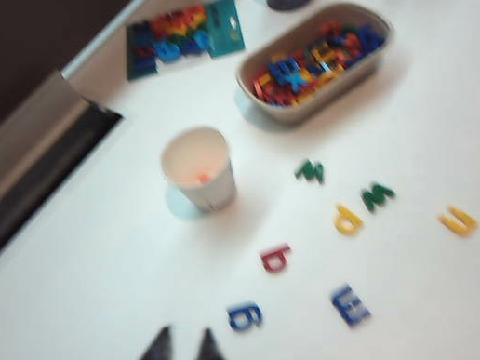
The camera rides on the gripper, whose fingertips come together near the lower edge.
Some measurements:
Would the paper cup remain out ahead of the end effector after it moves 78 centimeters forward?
Nope
